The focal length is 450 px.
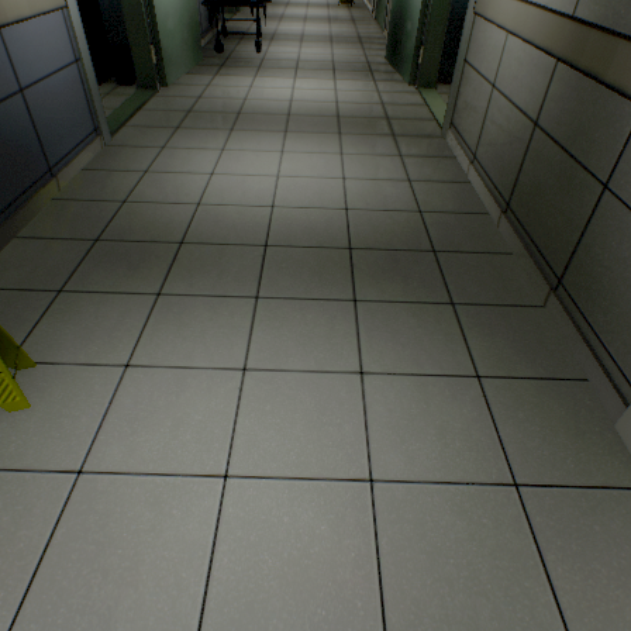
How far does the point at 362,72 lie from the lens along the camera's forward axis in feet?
20.0

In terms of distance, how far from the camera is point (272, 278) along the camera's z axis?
7.99 feet

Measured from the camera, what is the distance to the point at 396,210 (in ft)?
10.1

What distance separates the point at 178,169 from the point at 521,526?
3.22 meters

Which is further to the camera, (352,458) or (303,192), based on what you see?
(303,192)

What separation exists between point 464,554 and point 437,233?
198 cm

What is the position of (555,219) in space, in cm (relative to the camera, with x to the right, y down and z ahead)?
(121, -48, 229)

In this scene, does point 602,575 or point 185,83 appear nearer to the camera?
point 602,575

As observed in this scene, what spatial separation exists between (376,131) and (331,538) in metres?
3.83

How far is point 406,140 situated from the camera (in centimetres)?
415

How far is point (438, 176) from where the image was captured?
354 cm

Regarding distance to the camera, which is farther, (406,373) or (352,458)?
(406,373)

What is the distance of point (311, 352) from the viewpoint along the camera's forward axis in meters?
2.01

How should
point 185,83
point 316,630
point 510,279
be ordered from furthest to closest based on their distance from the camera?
1. point 185,83
2. point 510,279
3. point 316,630

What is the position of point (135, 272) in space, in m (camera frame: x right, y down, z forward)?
(-0.97, -0.23, 2.43)

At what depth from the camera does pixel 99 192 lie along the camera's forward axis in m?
3.15

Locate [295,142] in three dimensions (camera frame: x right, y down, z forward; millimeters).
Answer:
(-182, -1515, 4002)

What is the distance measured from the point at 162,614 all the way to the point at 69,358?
115 cm

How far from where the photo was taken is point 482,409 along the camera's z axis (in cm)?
180

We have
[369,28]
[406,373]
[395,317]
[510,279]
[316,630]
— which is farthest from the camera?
[369,28]

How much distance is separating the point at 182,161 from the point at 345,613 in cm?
334

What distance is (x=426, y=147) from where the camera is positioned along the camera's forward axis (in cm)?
403

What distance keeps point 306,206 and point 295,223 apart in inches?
9.8
